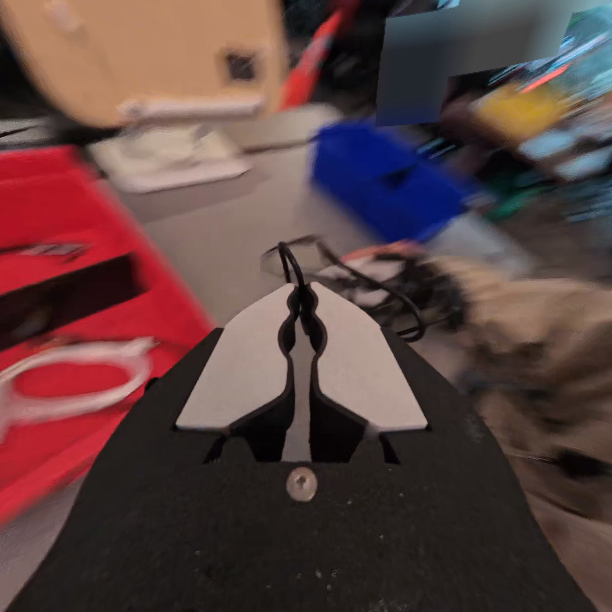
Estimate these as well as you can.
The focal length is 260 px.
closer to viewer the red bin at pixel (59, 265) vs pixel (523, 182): red bin at pixel (59, 265)
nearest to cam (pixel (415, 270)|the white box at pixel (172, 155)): pixel (415, 270)
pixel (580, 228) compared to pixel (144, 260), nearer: pixel (144, 260)
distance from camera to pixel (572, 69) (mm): 2398
